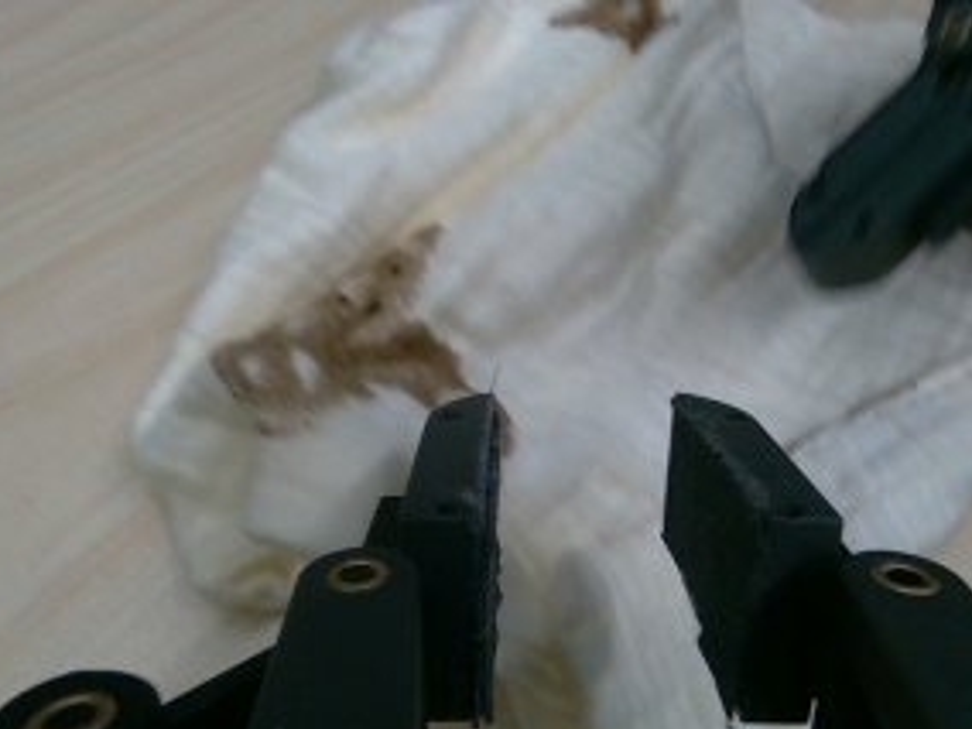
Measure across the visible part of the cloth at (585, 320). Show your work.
Real size: about 16.4 cm
Endpoints: (286, 130), (932, 542)
Size in pixels = sqrt((932 - 286)^2 + (542 - 130)^2) = 766 px
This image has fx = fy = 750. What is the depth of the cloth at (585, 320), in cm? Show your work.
Distance = focal length * real size / size in pixels = 750 * 16.4 / 766 = 16.1 cm
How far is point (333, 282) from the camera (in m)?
0.154
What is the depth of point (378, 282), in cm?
15.3
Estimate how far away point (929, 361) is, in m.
0.184
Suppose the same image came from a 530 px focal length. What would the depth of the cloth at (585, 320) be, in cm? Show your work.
Distance = focal length * real size / size in pixels = 530 * 16.4 / 766 = 11.3 cm
